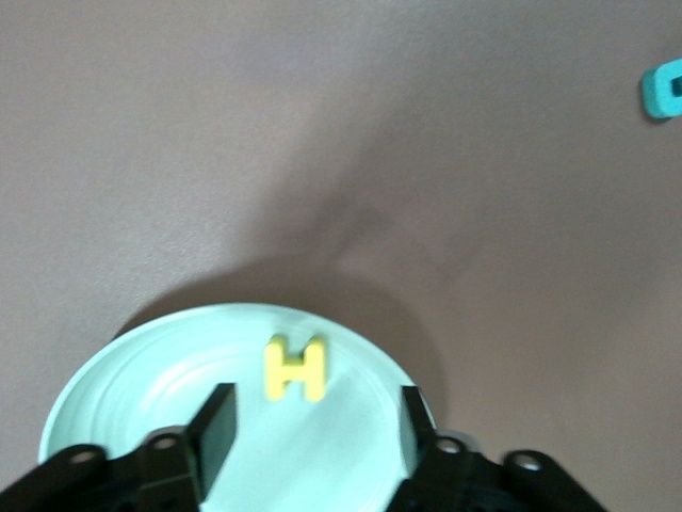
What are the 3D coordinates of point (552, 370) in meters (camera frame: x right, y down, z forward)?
(0.121, 0.064, 0.238)

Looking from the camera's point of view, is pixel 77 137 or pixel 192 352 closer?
pixel 77 137

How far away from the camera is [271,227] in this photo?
20.1 centimetres

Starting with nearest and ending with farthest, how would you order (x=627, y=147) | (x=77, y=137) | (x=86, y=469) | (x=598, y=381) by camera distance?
(x=86, y=469) → (x=77, y=137) → (x=627, y=147) → (x=598, y=381)

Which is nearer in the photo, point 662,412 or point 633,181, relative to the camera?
point 633,181

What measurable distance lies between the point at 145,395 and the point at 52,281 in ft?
0.239

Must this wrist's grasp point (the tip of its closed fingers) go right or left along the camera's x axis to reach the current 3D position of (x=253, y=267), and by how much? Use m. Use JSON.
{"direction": "left", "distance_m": 0.035}

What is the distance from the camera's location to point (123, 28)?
0.569ft

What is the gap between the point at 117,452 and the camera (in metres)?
0.220

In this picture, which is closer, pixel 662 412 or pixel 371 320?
pixel 371 320

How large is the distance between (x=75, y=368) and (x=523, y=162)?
0.251 meters

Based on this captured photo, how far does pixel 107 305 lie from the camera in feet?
0.670

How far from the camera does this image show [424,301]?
0.718ft

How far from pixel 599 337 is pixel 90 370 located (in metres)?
0.266

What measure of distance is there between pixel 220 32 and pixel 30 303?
0.158 metres

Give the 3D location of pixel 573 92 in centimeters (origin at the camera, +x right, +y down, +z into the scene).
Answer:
(11.1, -8.1, 19.8)

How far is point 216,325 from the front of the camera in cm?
19.9

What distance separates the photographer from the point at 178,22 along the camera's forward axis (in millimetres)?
175

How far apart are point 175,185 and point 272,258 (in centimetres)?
5.7

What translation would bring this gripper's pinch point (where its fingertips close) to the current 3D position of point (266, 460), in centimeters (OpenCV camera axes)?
(-3.3, 5.0, 6.6)

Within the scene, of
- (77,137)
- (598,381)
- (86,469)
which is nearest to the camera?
(86,469)

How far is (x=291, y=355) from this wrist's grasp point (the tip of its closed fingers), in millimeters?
53

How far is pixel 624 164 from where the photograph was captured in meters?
0.209

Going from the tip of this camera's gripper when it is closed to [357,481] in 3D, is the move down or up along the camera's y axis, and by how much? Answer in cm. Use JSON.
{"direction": "down", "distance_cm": 6.5}

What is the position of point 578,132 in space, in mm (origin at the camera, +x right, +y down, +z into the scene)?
(116, -63, 203)

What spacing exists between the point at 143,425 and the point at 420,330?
0.515 feet

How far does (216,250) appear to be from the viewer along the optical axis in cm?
20.2
